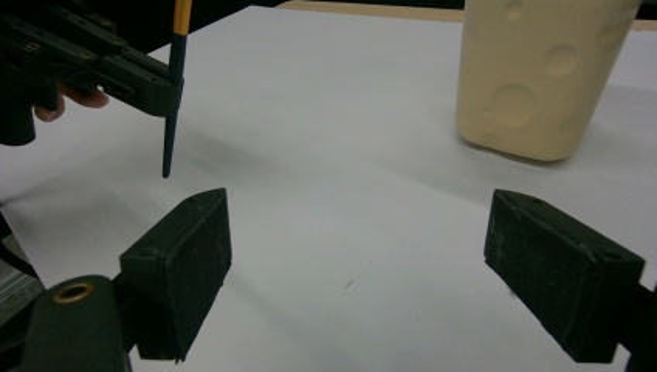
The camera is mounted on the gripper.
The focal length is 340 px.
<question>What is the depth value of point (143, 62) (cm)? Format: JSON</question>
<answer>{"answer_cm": 20.0}</answer>
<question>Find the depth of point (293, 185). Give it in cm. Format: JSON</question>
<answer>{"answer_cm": 26.3}</answer>
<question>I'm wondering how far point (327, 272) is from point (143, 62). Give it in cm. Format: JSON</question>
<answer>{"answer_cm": 16.7}</answer>
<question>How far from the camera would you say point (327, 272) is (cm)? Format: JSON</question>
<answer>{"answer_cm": 20.1}</answer>
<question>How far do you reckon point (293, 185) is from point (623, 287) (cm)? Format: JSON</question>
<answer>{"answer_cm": 21.6}</answer>
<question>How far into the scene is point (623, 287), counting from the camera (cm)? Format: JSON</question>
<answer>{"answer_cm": 6.4}</answer>
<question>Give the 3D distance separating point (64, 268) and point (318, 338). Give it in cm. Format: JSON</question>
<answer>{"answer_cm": 19.7}</answer>
